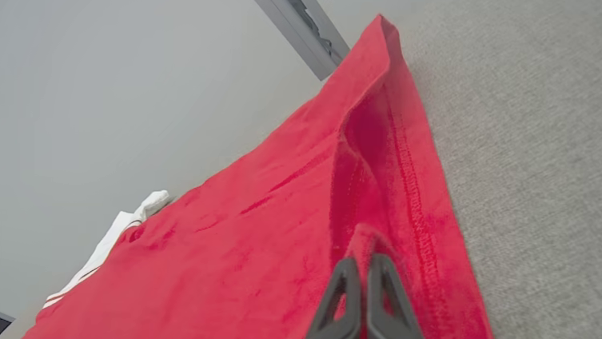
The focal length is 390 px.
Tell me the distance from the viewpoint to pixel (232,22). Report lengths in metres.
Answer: It's roughly 0.63 metres from the lens.
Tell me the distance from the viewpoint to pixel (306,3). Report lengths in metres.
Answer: It's roughly 0.62 metres from the lens.
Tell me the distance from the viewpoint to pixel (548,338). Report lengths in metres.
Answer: It's roughly 0.09 metres from the lens.
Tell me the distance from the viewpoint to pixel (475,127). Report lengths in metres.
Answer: It's roughly 0.17 metres from the lens.
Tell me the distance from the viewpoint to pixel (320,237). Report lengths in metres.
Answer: It's roughly 0.18 metres from the lens.
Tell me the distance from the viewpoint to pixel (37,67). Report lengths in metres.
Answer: It's roughly 0.68 metres from the lens.
